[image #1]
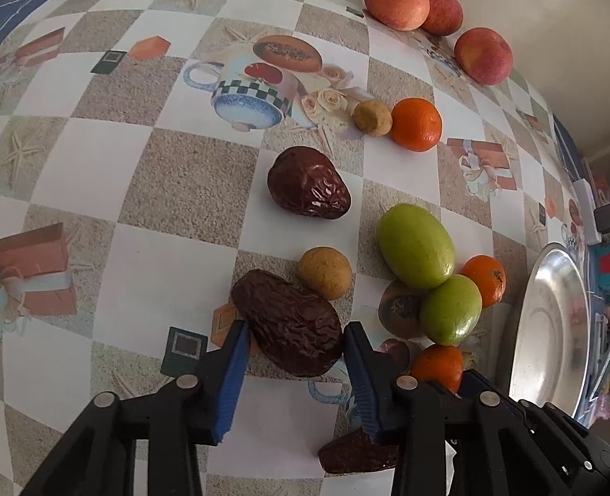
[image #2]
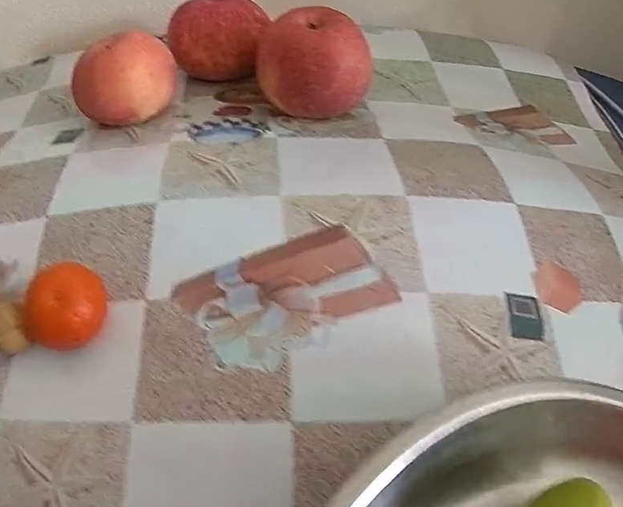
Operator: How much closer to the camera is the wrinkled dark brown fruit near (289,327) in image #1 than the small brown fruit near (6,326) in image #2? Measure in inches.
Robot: 2.9 inches
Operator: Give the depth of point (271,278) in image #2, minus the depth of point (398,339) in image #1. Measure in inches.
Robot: 2.8 inches
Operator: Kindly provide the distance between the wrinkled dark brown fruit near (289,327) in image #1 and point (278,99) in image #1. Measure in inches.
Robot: 5.4 inches
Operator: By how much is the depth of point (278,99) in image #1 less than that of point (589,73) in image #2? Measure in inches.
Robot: 10.9 inches
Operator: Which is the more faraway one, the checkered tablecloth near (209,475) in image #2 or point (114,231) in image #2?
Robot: Point (114,231) in image #2
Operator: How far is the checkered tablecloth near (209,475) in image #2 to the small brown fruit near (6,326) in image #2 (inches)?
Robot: 4.5 inches
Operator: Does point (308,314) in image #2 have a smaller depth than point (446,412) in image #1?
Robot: No
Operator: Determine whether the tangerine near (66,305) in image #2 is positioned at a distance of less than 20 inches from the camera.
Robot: Yes
